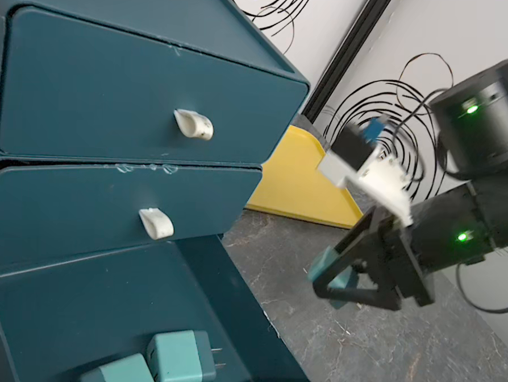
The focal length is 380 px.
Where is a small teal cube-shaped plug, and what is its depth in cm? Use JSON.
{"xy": [180, 352], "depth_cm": 30.1}
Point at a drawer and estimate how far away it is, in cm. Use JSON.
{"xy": [96, 84], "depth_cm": 18.5}
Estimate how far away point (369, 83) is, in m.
0.876
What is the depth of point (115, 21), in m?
0.174
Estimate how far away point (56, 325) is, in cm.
29.1
